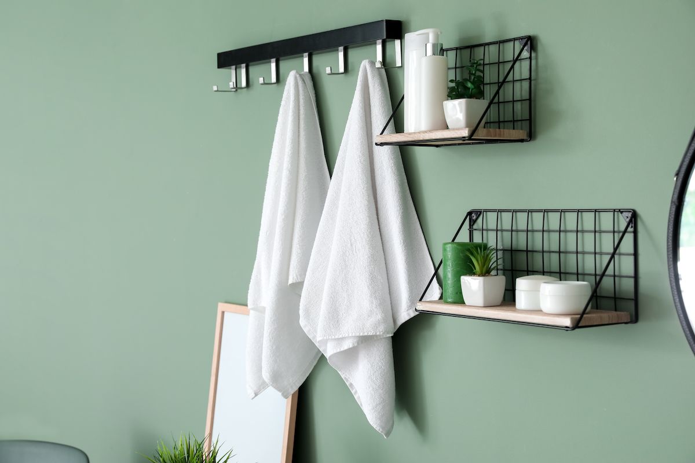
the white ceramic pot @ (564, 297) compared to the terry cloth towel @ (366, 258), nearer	white ceramic pot
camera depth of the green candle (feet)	7
